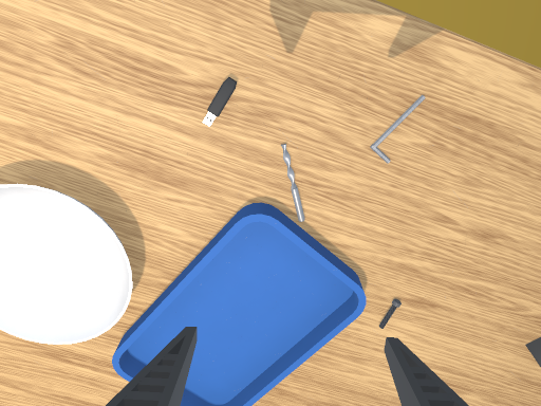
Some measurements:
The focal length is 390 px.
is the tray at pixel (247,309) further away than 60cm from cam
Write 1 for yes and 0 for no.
0
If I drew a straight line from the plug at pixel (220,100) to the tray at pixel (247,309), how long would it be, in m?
0.23m
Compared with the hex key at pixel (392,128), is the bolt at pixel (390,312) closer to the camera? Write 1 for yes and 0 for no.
0
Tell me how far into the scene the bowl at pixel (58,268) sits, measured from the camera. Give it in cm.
42cm
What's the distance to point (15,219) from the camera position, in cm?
39cm
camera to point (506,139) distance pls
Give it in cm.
36cm
